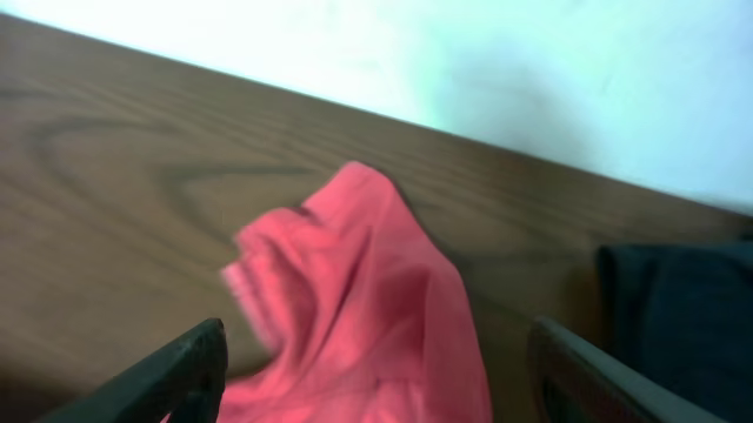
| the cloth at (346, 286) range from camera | 0.231m |
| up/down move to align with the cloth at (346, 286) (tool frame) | down 0.067m |
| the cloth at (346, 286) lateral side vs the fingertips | left |
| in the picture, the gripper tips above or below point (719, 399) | above |
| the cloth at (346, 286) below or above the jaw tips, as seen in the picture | above |
